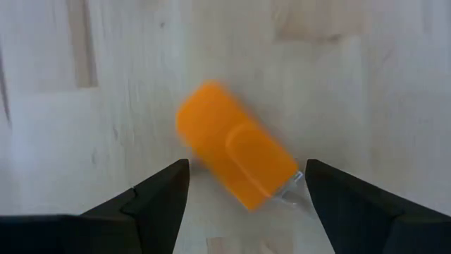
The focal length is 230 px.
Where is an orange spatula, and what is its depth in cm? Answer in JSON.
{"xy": [252, 165], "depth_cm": 10.6}
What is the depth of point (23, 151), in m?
0.110
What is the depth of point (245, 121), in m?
0.107
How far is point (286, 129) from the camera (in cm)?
11.4
